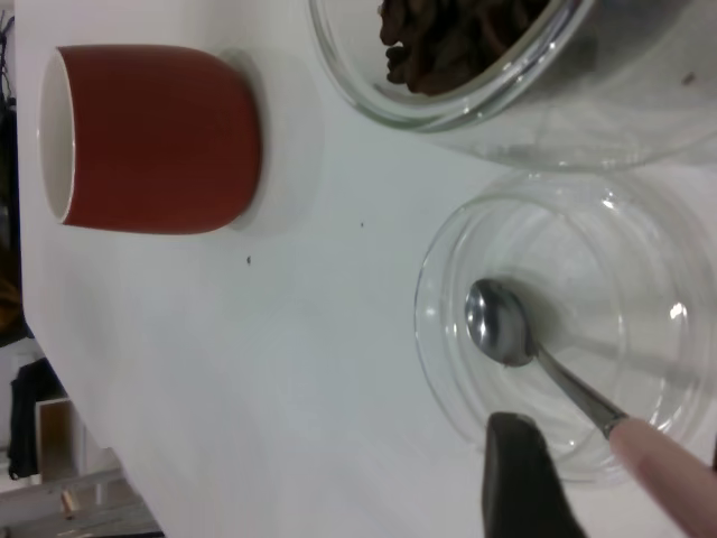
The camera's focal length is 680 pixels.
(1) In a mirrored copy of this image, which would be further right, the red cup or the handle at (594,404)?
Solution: the red cup
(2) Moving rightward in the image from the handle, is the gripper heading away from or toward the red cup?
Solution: away from
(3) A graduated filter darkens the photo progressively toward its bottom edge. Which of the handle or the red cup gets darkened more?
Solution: the handle
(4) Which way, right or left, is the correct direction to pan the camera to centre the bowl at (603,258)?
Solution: right
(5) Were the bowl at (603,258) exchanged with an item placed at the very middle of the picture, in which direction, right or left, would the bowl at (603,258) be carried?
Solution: left
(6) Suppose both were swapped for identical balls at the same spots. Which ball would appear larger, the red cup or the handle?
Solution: the handle
